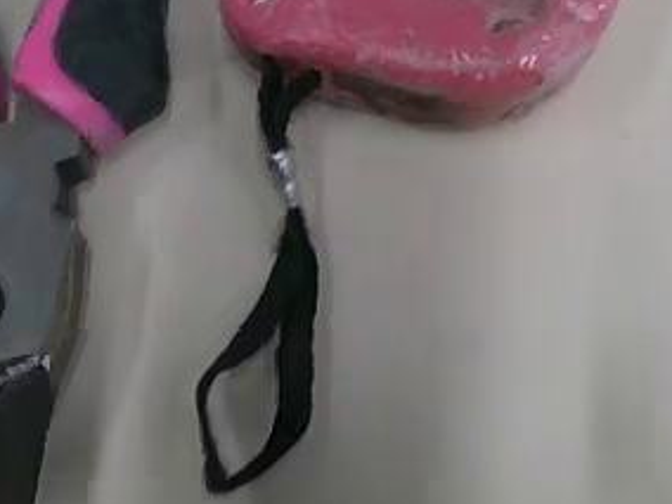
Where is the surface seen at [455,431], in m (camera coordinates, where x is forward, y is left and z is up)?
(0.133, -0.017, -0.026)

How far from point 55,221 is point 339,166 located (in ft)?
0.142

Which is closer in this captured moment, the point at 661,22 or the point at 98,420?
the point at 98,420

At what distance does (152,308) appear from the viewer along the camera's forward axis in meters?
0.136

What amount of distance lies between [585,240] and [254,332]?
0.169 ft

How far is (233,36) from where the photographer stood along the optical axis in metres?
0.139

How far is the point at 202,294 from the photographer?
0.137m

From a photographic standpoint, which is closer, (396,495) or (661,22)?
(396,495)

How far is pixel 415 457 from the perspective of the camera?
0.431ft

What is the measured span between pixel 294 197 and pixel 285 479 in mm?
42

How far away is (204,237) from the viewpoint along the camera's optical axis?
14.0cm

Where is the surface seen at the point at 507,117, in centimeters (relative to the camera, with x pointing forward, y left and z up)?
(14.8, -2.7, 2.1)

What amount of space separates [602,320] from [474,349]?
0.019m

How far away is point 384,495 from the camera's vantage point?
129 millimetres

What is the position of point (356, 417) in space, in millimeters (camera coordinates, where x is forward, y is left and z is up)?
(133, -3, -24)

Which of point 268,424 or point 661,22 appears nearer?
point 268,424

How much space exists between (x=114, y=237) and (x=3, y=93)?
0.028 metres

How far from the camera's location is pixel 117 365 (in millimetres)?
134

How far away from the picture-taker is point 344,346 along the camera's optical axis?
13.6 centimetres

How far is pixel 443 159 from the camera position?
14.6 centimetres
